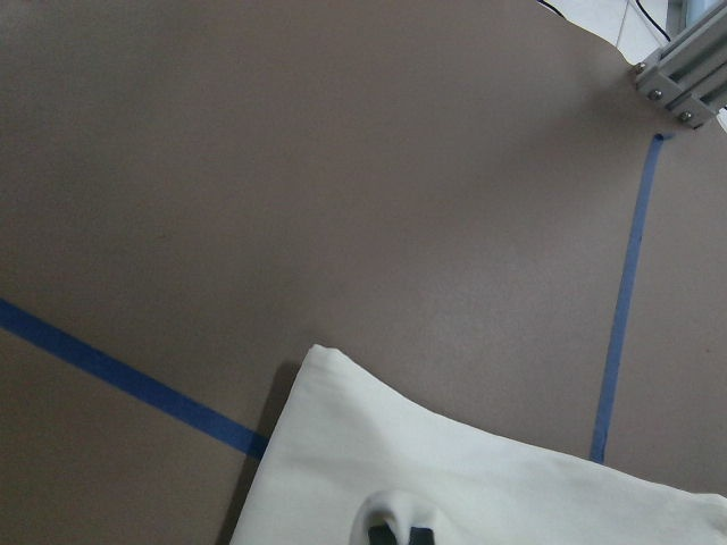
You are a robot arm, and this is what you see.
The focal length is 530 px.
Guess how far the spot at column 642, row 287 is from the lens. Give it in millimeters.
360
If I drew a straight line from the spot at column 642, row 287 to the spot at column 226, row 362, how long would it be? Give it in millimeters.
280
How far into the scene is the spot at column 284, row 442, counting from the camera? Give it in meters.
0.243
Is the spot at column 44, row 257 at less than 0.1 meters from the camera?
nope
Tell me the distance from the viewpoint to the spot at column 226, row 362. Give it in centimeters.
24.7
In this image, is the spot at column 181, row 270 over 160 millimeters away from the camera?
yep
